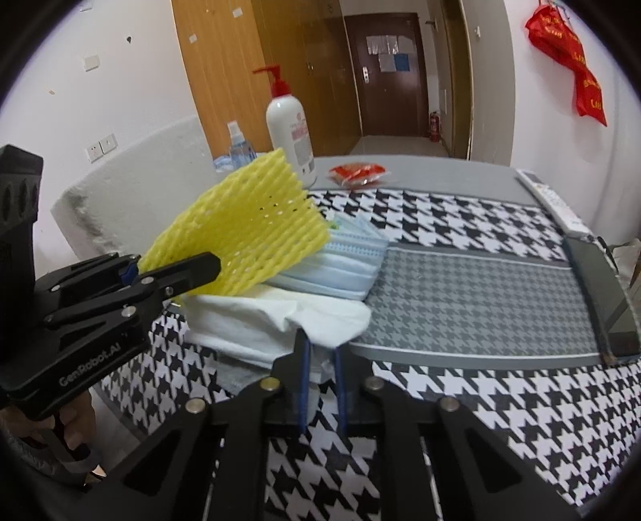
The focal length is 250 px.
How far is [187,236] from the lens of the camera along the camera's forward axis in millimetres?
123

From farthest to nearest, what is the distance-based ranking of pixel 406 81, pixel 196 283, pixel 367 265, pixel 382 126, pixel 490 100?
pixel 382 126
pixel 406 81
pixel 490 100
pixel 367 265
pixel 196 283

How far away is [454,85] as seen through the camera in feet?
5.237

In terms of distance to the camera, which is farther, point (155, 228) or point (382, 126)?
point (382, 126)

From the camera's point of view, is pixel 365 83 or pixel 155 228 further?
pixel 365 83

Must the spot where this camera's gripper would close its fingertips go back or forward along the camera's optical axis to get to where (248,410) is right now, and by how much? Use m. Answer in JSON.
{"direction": "back", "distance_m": 0.064}

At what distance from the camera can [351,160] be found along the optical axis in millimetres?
415

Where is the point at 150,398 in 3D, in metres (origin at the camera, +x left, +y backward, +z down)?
(0.139, -0.145, 0.102)

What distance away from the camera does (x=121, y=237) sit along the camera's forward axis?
0.159 metres

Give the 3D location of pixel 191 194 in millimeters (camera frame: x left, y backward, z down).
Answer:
(139, -230, -84)

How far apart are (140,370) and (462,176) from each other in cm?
48.4

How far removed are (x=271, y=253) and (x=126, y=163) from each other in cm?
16.1

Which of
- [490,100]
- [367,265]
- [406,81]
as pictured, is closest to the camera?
[367,265]

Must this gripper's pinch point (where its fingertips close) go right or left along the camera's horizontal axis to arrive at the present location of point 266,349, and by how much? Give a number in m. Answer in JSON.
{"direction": "left", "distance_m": 0.031}

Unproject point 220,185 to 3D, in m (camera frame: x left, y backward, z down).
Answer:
(0.057, -0.124, -0.049)

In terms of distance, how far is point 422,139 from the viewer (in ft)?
9.596

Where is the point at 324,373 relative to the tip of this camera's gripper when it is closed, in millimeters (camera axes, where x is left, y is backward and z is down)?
(-1, -3, 21)

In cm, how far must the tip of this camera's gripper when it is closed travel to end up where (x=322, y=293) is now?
5.1

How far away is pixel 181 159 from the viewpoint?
205mm

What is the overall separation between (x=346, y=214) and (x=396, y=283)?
124mm

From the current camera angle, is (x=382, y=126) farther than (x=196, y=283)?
Yes

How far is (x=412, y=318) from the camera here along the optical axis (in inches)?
6.56

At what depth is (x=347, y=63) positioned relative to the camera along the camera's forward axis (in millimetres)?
2362

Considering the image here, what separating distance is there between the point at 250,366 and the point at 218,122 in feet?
5.418

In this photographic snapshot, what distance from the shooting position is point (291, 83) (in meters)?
1.238

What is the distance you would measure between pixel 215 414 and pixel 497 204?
13.93 inches

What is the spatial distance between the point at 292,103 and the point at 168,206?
0.685 feet
